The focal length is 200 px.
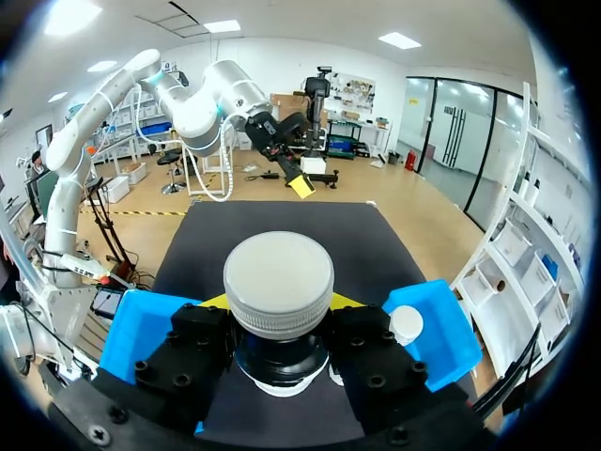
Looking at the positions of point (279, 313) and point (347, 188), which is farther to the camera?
point (347, 188)

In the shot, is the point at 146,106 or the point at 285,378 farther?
the point at 146,106

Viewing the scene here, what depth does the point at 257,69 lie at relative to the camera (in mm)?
3156

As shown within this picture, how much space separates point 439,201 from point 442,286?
127.65 inches

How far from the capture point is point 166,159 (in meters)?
1.997

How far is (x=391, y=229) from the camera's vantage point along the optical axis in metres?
0.609

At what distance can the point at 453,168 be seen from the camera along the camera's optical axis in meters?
2.691

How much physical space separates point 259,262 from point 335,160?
3855 millimetres

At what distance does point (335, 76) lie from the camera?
3.362m

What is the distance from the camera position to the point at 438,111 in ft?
8.977

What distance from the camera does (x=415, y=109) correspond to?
3.357 m

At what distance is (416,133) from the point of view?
3530 millimetres

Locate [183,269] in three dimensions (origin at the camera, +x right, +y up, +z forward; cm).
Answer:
(-24.9, -11.6, 41.0)

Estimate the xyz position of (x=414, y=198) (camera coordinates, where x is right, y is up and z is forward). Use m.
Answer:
(1.935, 0.329, 2.631)

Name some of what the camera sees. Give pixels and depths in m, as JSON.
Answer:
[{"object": "grey cap", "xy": [278, 282], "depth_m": 0.070}]

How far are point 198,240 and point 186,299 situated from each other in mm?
248

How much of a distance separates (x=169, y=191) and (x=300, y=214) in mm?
2207

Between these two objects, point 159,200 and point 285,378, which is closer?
point 285,378
